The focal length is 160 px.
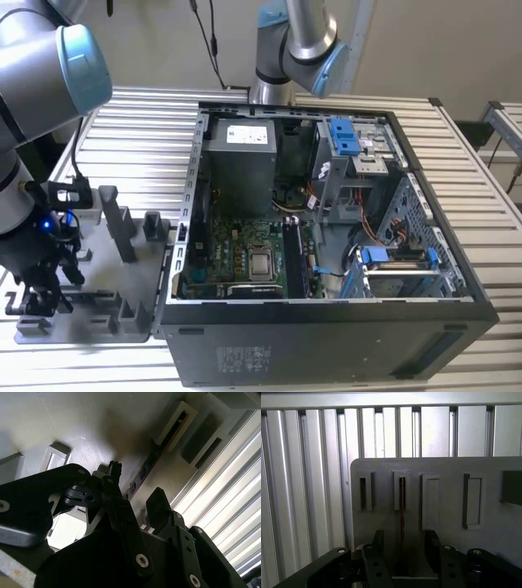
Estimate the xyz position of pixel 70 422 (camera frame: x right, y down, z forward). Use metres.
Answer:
(-0.052, -0.059, 0.140)

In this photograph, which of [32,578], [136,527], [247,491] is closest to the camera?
[32,578]

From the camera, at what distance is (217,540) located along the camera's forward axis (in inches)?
8.76

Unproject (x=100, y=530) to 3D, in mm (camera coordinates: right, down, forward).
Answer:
(-15, 20, 80)

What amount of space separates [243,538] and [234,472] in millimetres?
109

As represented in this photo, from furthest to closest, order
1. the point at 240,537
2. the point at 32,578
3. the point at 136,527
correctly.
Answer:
the point at 240,537 → the point at 136,527 → the point at 32,578

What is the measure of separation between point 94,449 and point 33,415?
58mm

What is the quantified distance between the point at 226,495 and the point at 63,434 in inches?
7.34

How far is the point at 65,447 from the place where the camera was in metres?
0.150

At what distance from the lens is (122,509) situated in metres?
0.087

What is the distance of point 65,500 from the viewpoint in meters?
0.095

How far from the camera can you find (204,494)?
0.186 meters

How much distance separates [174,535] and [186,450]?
0.305 feet

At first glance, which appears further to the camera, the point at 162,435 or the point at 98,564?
the point at 162,435

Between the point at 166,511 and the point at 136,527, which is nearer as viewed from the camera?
the point at 136,527

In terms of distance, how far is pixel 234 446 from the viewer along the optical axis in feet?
0.524

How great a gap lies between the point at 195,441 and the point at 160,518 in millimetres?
81

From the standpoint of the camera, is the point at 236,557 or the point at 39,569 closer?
the point at 39,569

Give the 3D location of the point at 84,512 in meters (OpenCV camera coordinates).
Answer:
(-0.051, 0.026, 0.181)

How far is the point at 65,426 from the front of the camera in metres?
0.142

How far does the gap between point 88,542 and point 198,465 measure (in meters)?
0.114

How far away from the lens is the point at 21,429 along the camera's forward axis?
143mm

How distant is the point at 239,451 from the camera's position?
16.2 cm
